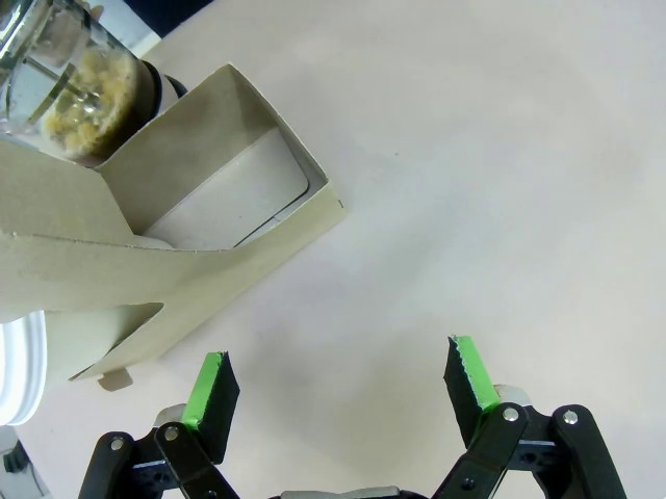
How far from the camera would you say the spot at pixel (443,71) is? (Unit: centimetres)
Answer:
24.6
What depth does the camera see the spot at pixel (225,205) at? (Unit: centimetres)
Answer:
26.3
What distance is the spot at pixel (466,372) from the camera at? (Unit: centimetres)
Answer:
11.6
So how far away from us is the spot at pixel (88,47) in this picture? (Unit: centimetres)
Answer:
15.8
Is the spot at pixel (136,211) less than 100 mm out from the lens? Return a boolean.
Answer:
False
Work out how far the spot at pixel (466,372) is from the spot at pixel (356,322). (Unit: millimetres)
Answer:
131
